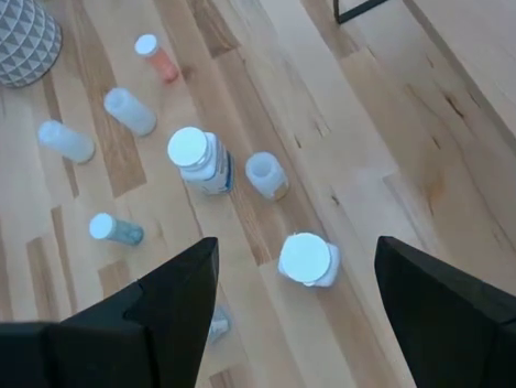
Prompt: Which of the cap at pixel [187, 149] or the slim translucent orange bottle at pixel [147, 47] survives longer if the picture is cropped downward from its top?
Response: The cap.

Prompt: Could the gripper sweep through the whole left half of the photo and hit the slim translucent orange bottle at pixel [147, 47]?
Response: Yes.

